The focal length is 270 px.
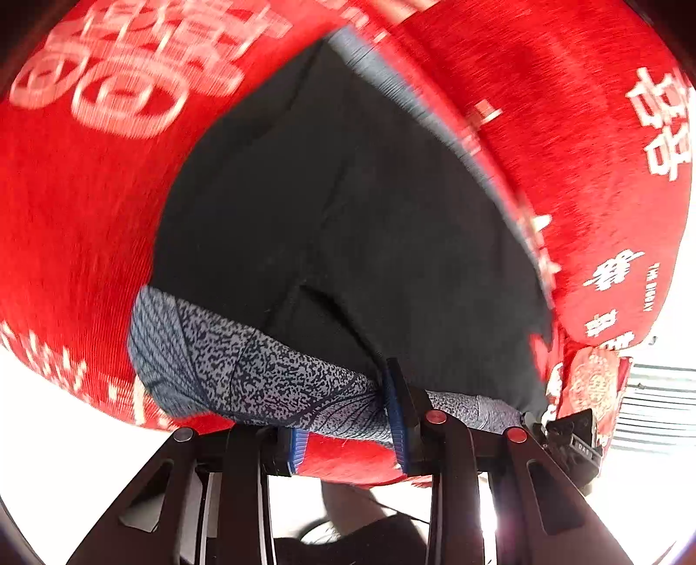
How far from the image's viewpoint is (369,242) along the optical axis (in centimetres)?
14.6

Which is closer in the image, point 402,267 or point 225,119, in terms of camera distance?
point 225,119

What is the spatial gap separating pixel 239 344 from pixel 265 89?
0.437 ft

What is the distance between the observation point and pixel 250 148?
0.105 metres

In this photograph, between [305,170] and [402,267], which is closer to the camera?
[305,170]

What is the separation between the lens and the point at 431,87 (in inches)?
10.06

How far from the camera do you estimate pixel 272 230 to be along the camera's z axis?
0.109 m

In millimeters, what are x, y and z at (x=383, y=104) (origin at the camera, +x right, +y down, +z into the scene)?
(27, -147, 170)

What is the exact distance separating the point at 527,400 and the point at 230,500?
15.91 inches

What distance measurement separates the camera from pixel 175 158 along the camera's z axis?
90mm

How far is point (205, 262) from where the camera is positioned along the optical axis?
3.64 inches

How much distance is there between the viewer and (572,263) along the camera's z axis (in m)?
0.449

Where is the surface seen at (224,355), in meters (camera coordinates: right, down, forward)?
(-0.041, 0.020, 0.082)

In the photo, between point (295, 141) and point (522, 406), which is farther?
point (522, 406)

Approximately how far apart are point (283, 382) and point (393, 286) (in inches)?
3.49

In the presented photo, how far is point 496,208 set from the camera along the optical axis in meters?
0.300

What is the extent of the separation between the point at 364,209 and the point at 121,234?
0.406ft

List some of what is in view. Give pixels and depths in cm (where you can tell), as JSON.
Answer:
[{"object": "red bedspread", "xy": [78, 244]}, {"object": "waistband", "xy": [261, 374], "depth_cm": 8.6}, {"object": "black pants", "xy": [348, 217], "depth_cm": 13.7}]
